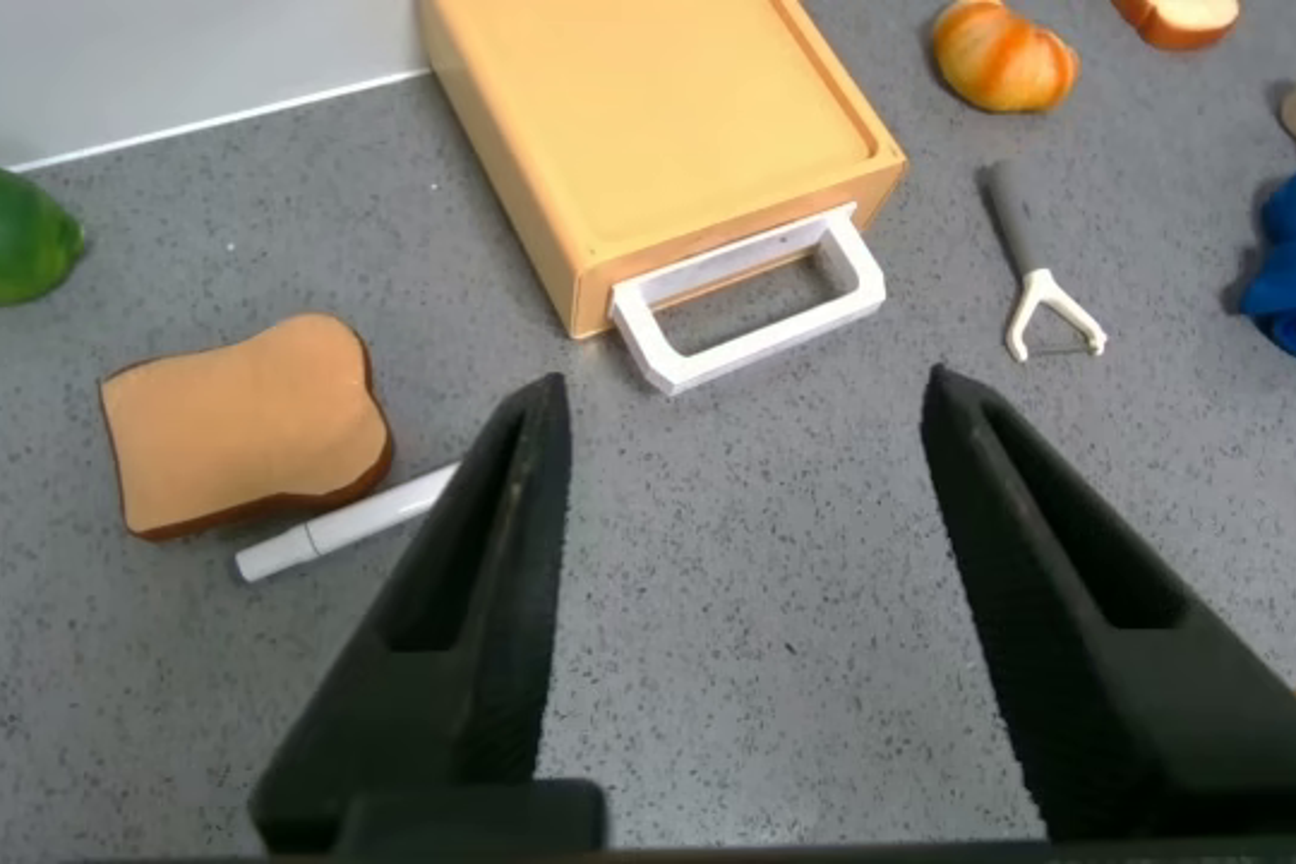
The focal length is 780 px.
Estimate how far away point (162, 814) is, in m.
0.316
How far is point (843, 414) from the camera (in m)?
0.439
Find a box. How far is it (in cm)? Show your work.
Position in the image: (651, 121)
Edges: (487, 175), (826, 41)
Size in the image = √((826 − 487)² + (175 − 41)²) = 365 px
True size ≈ 20.0 cm
Distance from the camera = focal length × true size / size in the image = 780 × 20.0 / 365 = 42.7 cm
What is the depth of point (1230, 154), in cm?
57.6
